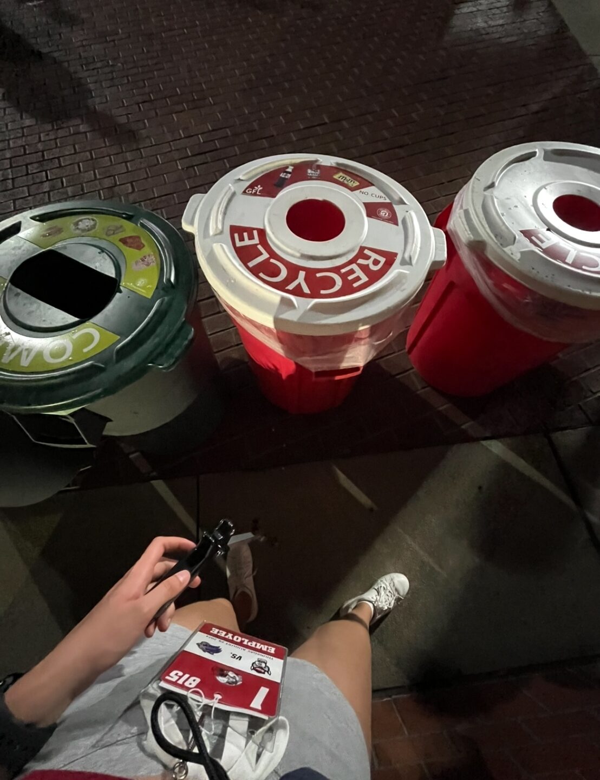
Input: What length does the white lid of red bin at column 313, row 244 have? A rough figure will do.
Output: Around 0.6 metres, longest side.
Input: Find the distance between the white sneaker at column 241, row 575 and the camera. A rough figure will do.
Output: 1.5 metres from the camera.
